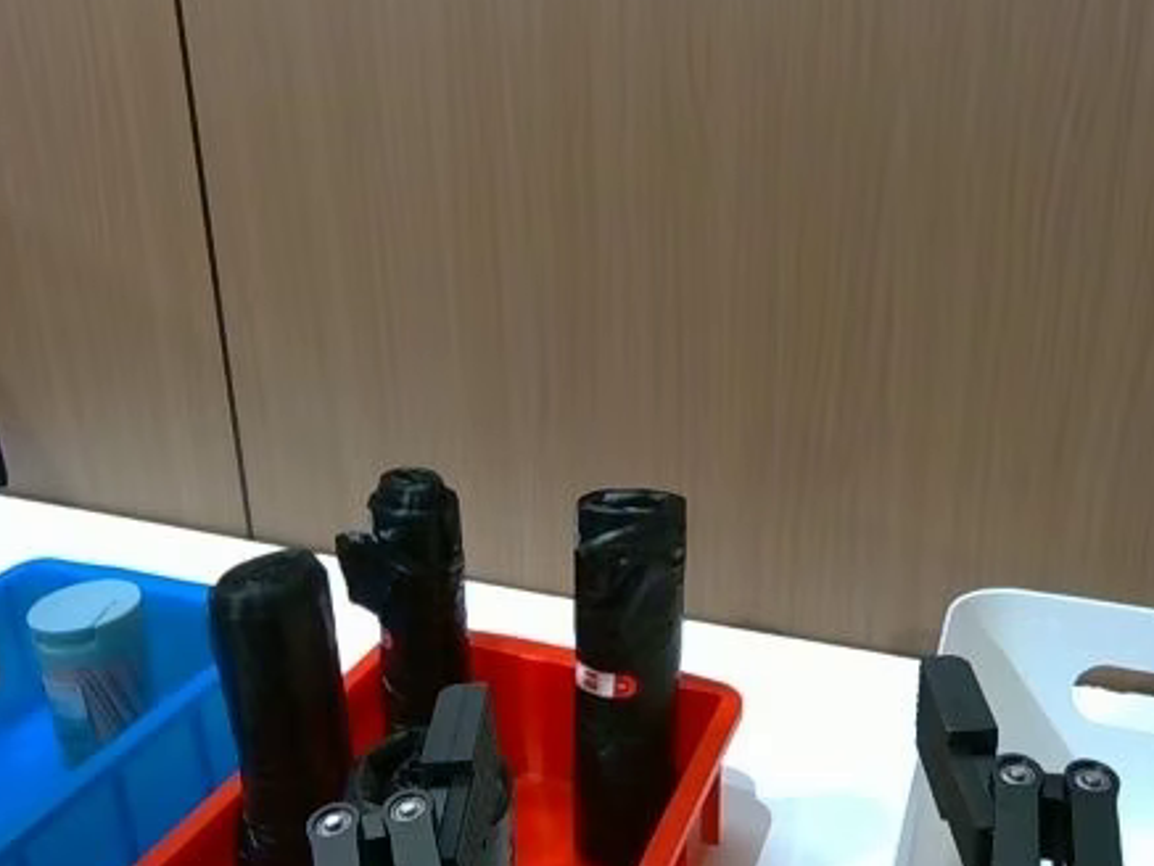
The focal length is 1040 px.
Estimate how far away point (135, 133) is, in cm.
66.3
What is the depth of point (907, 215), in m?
0.540
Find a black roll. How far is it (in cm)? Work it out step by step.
Location: (629, 553)
Edges: (577, 681), (674, 681)
Size in the image = 674 - 577 = 97 px
Actual size: about 4.0 cm
Depth = focal length * actual size / size in the image = 1040 * 4.0 / 97 = 42.9 cm
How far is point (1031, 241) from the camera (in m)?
0.525
